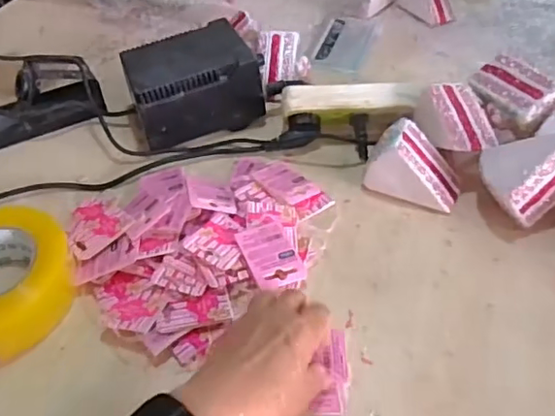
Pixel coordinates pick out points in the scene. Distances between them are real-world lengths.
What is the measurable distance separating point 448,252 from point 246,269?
0.18 metres

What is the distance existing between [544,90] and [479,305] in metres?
0.23

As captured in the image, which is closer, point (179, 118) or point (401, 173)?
point (401, 173)

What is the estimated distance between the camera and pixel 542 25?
849mm

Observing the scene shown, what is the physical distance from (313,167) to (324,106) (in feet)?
0.22

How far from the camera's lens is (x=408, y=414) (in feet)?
1.44

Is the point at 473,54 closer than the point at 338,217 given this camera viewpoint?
No

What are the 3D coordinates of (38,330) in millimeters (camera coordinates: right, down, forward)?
(-202, 100, 487)

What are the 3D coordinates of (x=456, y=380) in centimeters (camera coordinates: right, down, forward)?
(12.9, 12.3, 45.5)

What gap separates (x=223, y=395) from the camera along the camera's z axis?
1.181ft

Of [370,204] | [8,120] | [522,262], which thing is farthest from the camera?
[8,120]

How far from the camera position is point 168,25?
0.89m

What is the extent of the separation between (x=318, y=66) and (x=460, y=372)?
0.46 metres

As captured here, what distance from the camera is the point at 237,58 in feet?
2.04

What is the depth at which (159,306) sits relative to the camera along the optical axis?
0.49 metres

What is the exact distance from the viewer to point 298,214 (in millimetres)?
569

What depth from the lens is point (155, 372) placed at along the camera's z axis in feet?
1.53

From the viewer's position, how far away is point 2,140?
67.5cm

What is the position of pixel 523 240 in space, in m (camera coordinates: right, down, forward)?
(0.220, 0.026, 0.551)

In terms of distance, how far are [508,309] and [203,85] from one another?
36.7 cm

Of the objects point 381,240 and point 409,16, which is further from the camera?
point 409,16

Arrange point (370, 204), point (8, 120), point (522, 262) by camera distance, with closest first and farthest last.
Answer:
point (522, 262)
point (370, 204)
point (8, 120)

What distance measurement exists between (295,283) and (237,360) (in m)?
0.14
